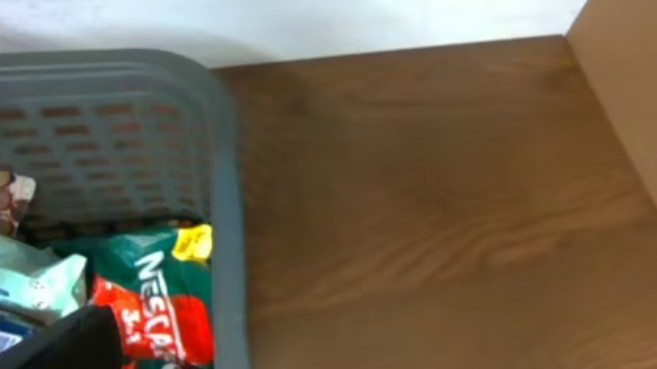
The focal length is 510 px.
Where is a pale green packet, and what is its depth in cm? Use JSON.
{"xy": [29, 281], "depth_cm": 38.6}
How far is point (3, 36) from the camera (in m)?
0.571
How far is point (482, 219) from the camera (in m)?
0.658
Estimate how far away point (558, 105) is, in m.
0.775
